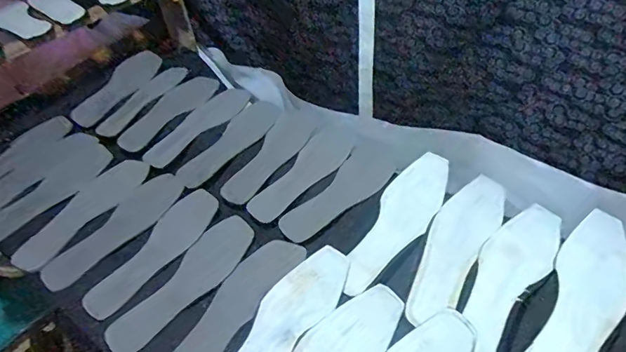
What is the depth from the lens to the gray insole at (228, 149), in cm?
79.7
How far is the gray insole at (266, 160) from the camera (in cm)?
76.3
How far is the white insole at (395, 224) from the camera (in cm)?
64.3
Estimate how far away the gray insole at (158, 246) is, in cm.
64.5
